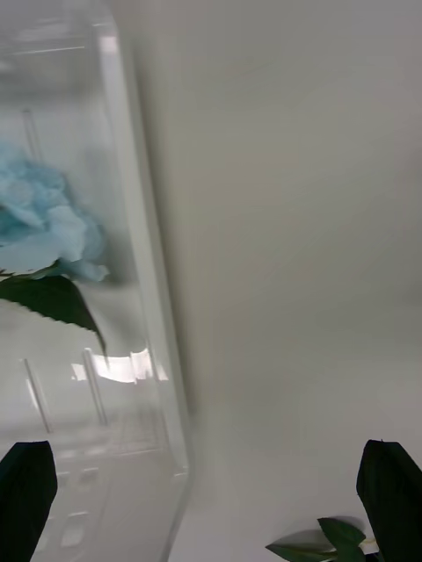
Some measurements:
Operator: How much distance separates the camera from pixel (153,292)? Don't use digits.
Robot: twenty-four centimetres
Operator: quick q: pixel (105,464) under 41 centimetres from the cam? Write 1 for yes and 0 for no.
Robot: 1
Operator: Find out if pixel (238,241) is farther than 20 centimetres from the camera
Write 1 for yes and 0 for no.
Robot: 1
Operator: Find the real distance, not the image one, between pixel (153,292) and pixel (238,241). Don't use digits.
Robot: eight centimetres
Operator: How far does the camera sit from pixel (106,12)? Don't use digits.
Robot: twenty-two centimetres
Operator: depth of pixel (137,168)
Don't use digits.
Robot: twenty-two centimetres
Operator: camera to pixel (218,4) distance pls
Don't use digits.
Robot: twenty-two centimetres
